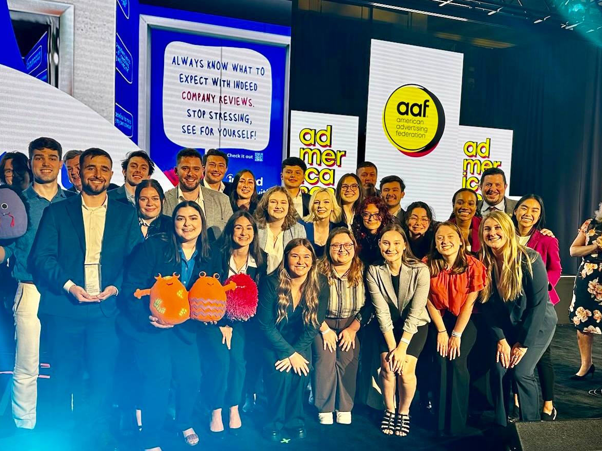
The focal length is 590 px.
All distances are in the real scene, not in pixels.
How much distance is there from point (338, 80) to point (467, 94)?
1.63 meters

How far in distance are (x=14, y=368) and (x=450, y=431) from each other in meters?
2.55

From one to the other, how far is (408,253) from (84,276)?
190 centimetres

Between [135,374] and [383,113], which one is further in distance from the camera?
[383,113]

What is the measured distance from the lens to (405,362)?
11.7 ft

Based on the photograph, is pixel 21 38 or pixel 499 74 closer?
pixel 21 38

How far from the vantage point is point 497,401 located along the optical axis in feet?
12.2

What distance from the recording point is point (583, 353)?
4934mm

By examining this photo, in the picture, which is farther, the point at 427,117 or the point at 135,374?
the point at 427,117

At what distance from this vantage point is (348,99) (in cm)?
571

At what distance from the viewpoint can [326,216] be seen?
3.74 metres

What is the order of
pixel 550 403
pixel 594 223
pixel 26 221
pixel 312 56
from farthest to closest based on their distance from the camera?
pixel 312 56 → pixel 594 223 → pixel 550 403 → pixel 26 221

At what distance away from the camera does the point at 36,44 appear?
3.35m

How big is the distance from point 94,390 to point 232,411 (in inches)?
31.1

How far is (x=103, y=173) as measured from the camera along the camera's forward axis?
10.4 feet

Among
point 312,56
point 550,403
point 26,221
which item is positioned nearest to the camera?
point 26,221

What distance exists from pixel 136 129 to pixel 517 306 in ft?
9.27

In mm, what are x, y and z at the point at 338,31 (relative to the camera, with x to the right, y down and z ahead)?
(358, -1876, 5676)

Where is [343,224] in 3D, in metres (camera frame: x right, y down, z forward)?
(0.28, -0.01, 3.80)

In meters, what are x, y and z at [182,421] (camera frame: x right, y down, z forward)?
(-0.65, 1.09, 3.22)

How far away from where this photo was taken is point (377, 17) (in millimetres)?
6220

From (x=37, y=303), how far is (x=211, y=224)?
1062mm

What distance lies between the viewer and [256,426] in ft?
11.5
